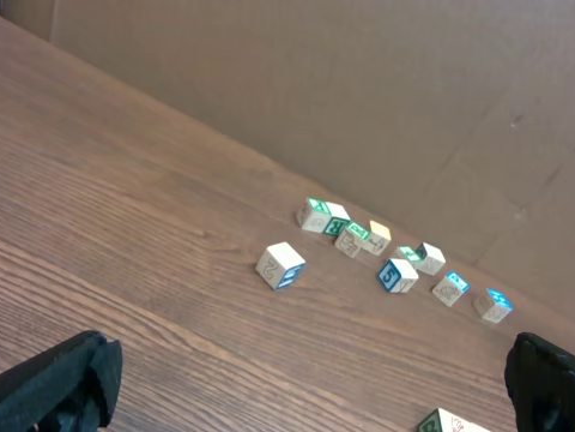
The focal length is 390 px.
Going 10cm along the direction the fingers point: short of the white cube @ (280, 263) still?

Yep.

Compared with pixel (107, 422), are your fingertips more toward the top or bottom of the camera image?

The fingertips are closer to the top edge than pixel (107, 422).

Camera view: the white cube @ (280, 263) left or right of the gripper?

To bring the tool in line with the white cube @ (280, 263), nudge it left.

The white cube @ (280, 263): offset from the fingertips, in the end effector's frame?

Using the gripper's own axes, the move from the fingertips to the white cube @ (280, 263) is 1.7cm to the left, 12.5cm down and 23.5cm forward.

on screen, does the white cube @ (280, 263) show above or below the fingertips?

The white cube @ (280, 263) appears above the fingertips in the image.

